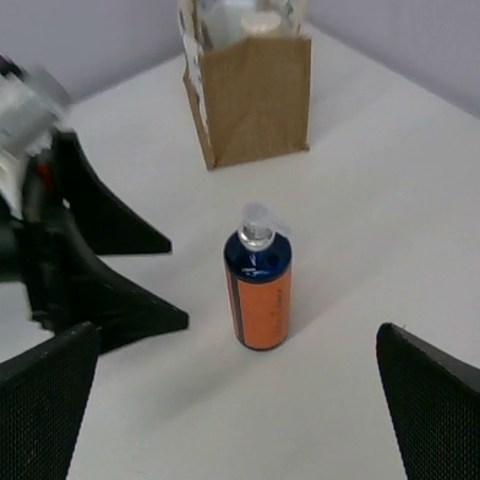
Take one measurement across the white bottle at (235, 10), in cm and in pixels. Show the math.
Real size: about 4.1 cm
Opposite edges: (222, 10), (256, 10)
Size in pixels = 256 - 222 = 34 px
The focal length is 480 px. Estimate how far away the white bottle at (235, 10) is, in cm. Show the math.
Depth = focal length * real size / size in pixels = 480 * 4.1 / 34 = 57.9 cm
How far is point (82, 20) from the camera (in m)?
0.688
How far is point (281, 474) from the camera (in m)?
0.412
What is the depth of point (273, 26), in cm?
54.4
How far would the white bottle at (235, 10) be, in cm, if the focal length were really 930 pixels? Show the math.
Depth = focal length * real size / size in pixels = 930 * 4.1 / 34 = 112.1 cm
